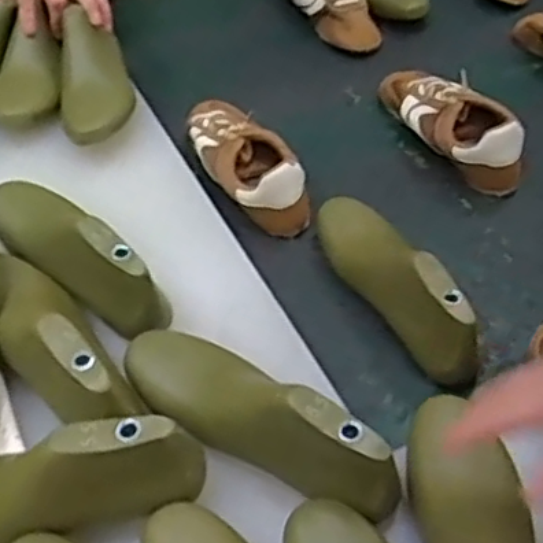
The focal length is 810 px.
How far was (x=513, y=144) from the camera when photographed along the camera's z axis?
82.5cm

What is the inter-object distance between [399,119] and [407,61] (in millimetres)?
125

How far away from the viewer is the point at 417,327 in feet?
2.230

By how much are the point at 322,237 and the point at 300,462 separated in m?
0.301

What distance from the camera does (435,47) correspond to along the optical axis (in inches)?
41.01

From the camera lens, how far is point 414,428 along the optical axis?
1.906ft

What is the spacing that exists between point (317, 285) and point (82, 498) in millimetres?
313

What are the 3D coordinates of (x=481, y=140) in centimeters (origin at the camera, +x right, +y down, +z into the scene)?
(21.3, -13.3, 82.3)

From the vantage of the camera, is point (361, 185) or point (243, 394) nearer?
point (243, 394)

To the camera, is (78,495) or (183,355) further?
(183,355)

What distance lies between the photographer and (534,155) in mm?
869

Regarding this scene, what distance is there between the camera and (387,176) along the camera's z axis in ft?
2.897

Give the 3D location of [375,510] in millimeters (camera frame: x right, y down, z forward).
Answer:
(68, 157, 531)

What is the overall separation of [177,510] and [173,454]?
4.1cm

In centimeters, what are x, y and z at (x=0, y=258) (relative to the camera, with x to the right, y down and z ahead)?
(-22.4, -1.1, 67.1)

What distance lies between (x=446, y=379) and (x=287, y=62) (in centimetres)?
51.7

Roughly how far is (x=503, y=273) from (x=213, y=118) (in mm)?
343

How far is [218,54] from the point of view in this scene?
1014mm

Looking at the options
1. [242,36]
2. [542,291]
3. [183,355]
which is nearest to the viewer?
[183,355]

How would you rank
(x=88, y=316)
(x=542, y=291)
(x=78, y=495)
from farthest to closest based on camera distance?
(x=542, y=291) → (x=88, y=316) → (x=78, y=495)

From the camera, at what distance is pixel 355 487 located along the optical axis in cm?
52.5

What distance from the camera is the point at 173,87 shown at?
0.990m

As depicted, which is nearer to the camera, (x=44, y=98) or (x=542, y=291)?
(x=542, y=291)
